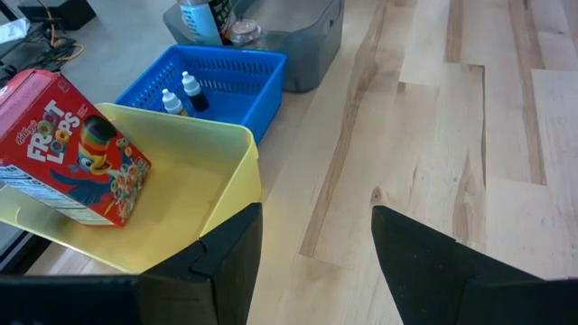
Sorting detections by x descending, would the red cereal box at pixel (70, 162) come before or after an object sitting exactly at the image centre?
after
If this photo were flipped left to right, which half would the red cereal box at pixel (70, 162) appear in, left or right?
right
